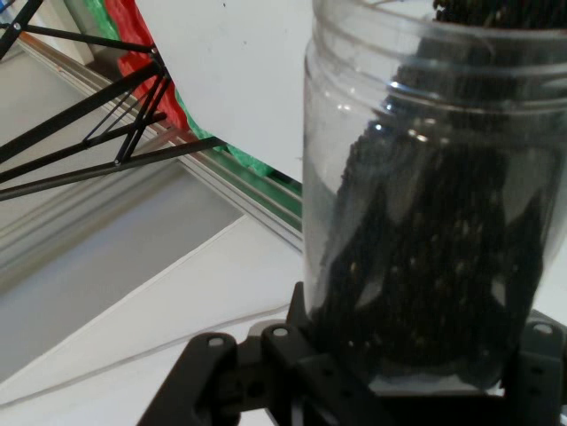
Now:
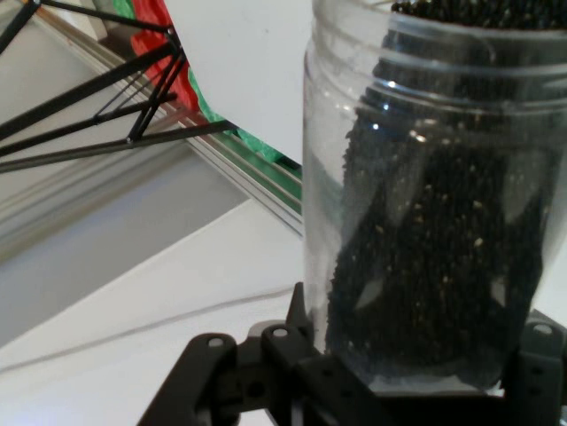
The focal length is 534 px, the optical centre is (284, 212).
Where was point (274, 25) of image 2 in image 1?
[252, 39]
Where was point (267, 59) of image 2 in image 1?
[249, 74]
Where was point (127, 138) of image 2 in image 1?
[115, 161]
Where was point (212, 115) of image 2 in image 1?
[201, 133]
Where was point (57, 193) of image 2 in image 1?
[51, 220]
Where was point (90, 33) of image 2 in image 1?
[77, 57]
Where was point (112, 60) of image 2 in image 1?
[100, 83]
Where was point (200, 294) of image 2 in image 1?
[199, 314]
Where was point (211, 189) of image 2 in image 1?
[205, 207]
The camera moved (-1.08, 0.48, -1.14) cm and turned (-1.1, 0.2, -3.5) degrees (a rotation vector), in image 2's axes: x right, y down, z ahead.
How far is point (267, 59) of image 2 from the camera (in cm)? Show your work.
Same point in image 1: (249, 74)
Lens distortion: small
Without the rotation = (249, 74) rotated by (1.1, -0.2, 3.5) degrees = (256, 61)
Disparity in x = 256 - 267 = -11 px
Pixels from centre = 256 - 284 = -28 px
Depth = (focal length · move right - pixels from centre · move ahead) / disparity = (534 · (-1.08) - (-28) · (-1.14)) / (-11) = (-576.72 - 31.92) / (-11) = -608.64 / (-11) = 55.3 cm
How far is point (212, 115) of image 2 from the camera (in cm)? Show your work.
Same point in image 1: (201, 133)
Lens distortion: small
Without the rotation = (201, 133) rotated by (1.1, -0.2, 3.5) degrees = (204, 117)
Disparity in x = 204 - 212 = -8 px, too small to triangulate
Estimated depth ≈ 99.0 cm
